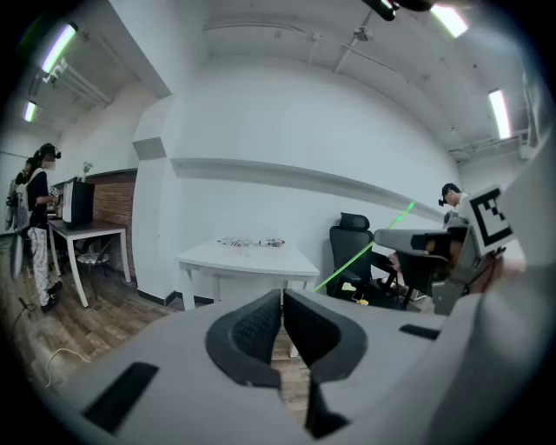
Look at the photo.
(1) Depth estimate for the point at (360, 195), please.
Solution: The depth is 1335 mm.
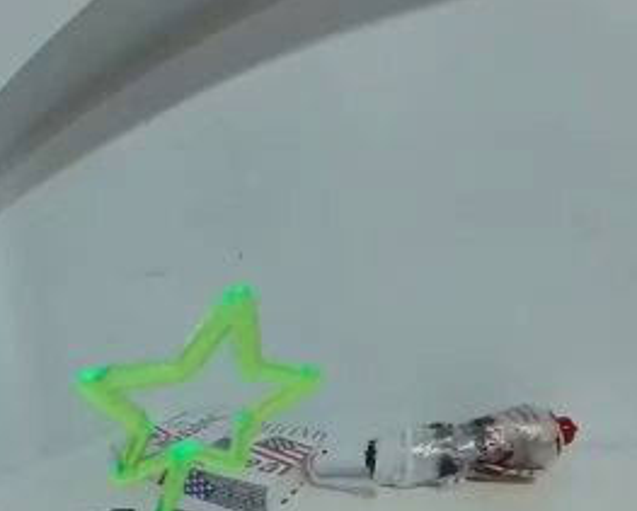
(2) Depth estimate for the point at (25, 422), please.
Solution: The depth is 699 mm.
